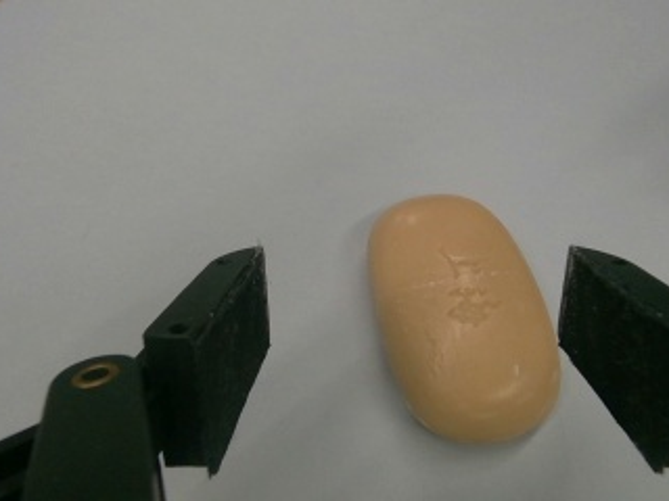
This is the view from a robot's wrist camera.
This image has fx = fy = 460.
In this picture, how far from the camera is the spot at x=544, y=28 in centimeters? The spot at x=544, y=28 lies at roughly 26.8 cm from the camera.
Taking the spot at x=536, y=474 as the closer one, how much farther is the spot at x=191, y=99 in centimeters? The depth gap between the spot at x=536, y=474 and the farther spot at x=191, y=99 is 9.9 cm.
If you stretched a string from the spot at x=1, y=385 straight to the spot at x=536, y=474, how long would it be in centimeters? The estimated distance from the spot at x=536, y=474 to the spot at x=1, y=385 is 18.0 cm.
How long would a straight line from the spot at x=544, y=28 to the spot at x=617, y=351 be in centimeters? The distance of the spot at x=544, y=28 from the spot at x=617, y=351 is about 25.7 cm.
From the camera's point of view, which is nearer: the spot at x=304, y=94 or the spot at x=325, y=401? Between the spot at x=304, y=94 and the spot at x=325, y=401, the lens is nearest to the spot at x=325, y=401.
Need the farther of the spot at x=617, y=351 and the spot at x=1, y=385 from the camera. Seen from the camera, of the spot at x=617, y=351 and the spot at x=1, y=385 the further one is the spot at x=1, y=385.
